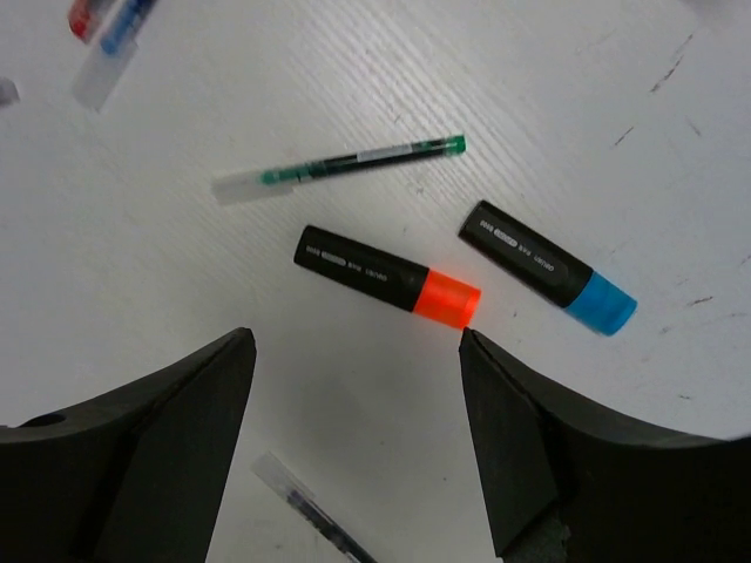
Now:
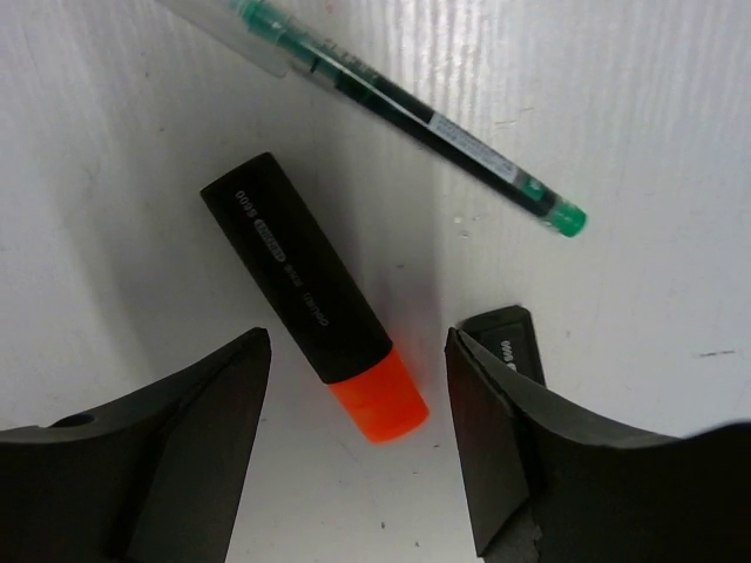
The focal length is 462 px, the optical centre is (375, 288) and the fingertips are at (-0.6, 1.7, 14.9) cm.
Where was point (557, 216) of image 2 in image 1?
[449, 146]
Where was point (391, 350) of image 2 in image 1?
[428, 272]
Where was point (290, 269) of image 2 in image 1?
[351, 264]
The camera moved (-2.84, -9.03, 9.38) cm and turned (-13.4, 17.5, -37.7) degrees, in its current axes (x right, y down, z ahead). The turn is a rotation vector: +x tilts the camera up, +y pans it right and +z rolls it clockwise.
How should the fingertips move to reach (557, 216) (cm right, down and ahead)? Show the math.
Match in image 1: (449, 146)
Lens distortion: small
With the camera's turn undone = (449, 146) rotated by (13.4, -17.5, 37.7) degrees = (429, 67)
Parallax in y = 67 - 216 = -149 px
Pixels from centre = 67 - 288 = -221 px
Depth = (focal length * move down - pixels from centre * move ahead) / parallax = (462 * (-9.03) - (-221) * 9.38) / (-149) = (-4171.86 - (-2072.98)) / (-149) = -2098.88 / (-149) = 14.1 cm
Right of the camera = (x - centre x) * depth / focal length = (557 - 375) * 14.1 / 462 = 5.6 cm
Down from the camera = (y - centre y) * depth / focal length = (216 - 288) * 14.1 / 462 = -2.2 cm
From the fingertips = (right, down, depth) - fingertips = (5.6, -2.2, 14.1) - (-0.6, 1.7, 14.9) = (6.2, -3.9, -0.8) cm
Would the fingertips close on that exact spot? no
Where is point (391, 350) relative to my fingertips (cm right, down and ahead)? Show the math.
Match in image 1: (428, 272)
Lens distortion: small
With the camera's turn undone = (428, 272) rotated by (13.4, -17.5, 37.7) degrees = (329, 159)
Parallax in y = 159 - 350 = -191 px
Pixels from centre = 159 - 288 = -129 px
Depth = (focal length * move down - pixels from centre * move ahead) / parallax = (462 * (-9.03) - (-129) * 9.38) / (-191) = (-4171.86 - (-1210.02)) / (-191) = -2961.84 / (-191) = 15.5 cm
Right of the camera = (x - centre x) * depth / focal length = (391 - 375) * 15.5 / 462 = 0.5 cm
Down from the camera = (y - centre y) * depth / focal length = (350 - 288) * 15.5 / 462 = 2.1 cm
From the fingertips = (right, down, depth) - fingertips = (0.5, 2.1, 15.5) - (-0.6, 1.7, 14.9) = (1.1, 0.4, 0.6) cm
Would the fingertips close on that exact spot? yes
